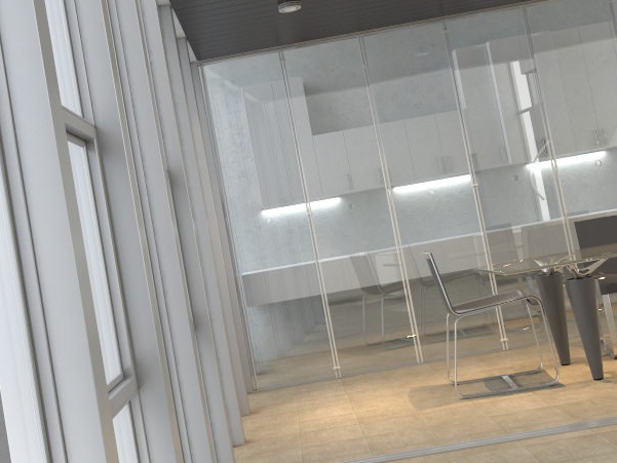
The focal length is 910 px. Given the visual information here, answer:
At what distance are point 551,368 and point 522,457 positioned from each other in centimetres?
214

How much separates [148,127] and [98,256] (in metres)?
1.13

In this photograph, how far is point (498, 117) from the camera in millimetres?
7389

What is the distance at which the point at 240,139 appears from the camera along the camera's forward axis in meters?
7.34

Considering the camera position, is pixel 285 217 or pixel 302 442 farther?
pixel 285 217

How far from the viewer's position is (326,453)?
195 inches

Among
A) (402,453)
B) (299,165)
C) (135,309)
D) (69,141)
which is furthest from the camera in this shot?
(299,165)

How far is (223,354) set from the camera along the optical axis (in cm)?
547

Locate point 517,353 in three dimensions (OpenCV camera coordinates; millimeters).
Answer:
(1584, 923, 7127)

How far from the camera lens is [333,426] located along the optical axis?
559 centimetres

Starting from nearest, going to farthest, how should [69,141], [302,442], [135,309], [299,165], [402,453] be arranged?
[69,141]
[135,309]
[402,453]
[302,442]
[299,165]

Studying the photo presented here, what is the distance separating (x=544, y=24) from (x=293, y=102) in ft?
6.95

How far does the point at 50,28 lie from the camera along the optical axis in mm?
2489

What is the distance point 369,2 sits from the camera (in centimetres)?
638

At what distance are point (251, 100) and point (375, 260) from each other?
1.63 metres

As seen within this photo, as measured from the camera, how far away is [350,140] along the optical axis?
7361 millimetres

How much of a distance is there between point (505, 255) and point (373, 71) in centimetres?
180

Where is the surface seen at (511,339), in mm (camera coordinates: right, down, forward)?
(1589, 842, 7357)

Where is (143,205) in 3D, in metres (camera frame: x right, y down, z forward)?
(-0.67, -0.10, 3.63)

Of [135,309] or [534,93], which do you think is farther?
[534,93]

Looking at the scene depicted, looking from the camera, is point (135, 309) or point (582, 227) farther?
point (582, 227)

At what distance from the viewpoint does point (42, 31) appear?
1866mm

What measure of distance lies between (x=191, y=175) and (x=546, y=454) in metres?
2.53
